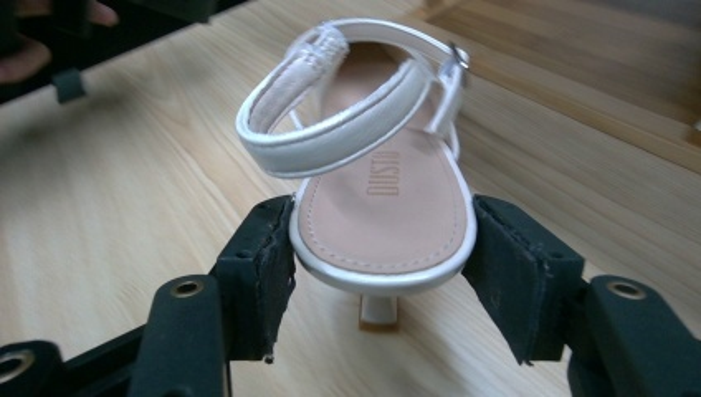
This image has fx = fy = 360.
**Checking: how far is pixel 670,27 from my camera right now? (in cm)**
24.8 cm

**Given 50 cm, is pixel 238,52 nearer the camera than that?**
yes

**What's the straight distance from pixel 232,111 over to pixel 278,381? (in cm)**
17.9 cm

